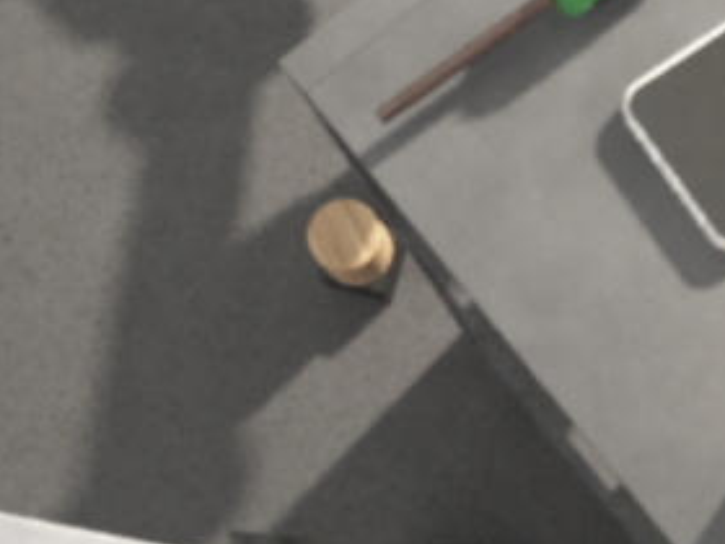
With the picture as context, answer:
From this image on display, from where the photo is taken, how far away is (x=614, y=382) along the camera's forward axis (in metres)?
0.54

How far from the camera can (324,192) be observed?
4.047 feet

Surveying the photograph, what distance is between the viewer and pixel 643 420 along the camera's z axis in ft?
1.76

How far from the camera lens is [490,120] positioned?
569 millimetres

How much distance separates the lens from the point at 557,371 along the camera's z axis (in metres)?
0.55

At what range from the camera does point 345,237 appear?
1.11 m

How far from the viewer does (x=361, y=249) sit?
1109mm

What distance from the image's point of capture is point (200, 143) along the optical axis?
1.26m

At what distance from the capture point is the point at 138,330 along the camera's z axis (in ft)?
4.06
